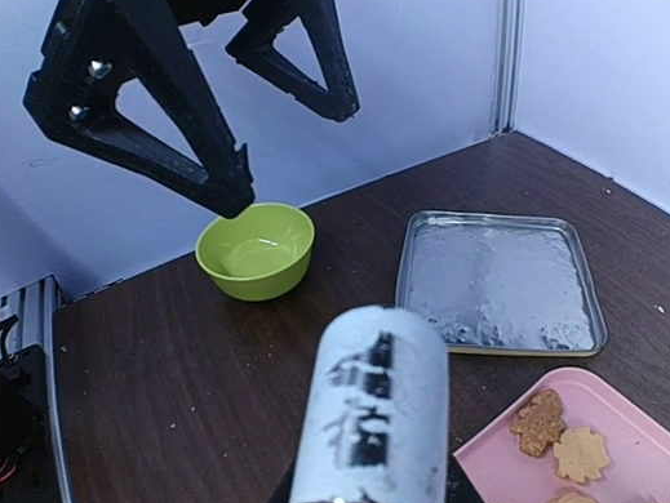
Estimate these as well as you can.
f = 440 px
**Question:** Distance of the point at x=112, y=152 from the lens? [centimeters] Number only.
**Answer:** 13.0

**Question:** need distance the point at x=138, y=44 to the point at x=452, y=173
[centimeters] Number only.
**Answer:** 50.5

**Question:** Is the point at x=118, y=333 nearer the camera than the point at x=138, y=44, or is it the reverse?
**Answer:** point at x=138, y=44

